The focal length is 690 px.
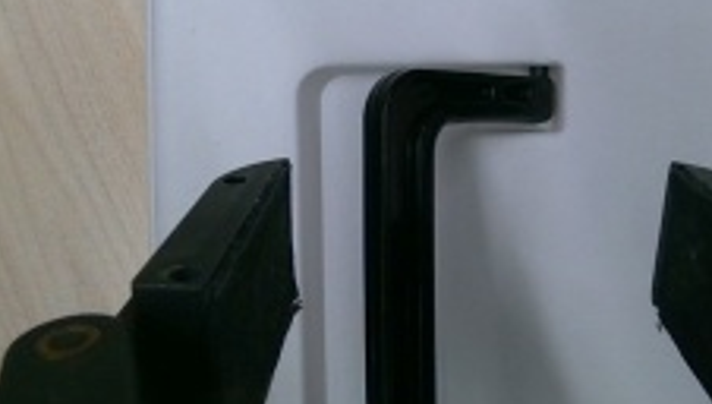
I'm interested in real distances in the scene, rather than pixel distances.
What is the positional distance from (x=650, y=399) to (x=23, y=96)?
173 mm

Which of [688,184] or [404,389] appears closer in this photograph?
[688,184]

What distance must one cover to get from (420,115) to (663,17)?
6.3cm

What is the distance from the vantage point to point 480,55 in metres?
0.147

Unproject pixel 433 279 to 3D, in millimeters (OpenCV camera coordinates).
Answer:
(15, 15, 134)

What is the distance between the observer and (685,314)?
9.0 cm

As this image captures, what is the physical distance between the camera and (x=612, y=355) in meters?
0.152

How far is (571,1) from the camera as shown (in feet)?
0.473

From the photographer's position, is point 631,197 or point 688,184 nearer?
point 688,184

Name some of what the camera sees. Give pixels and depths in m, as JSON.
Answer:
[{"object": "black handle", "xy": [401, 301], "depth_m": 0.133}]

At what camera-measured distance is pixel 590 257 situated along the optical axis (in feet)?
0.493

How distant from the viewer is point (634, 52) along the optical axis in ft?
0.475

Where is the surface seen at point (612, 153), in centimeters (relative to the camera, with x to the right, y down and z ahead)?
(5.7, -1.1, 14.7)

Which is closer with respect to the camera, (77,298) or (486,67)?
(486,67)

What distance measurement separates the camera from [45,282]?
0.188 m

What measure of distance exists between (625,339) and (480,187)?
0.156 ft

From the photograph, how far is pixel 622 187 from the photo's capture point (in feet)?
0.486

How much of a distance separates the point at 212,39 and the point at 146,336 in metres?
0.093
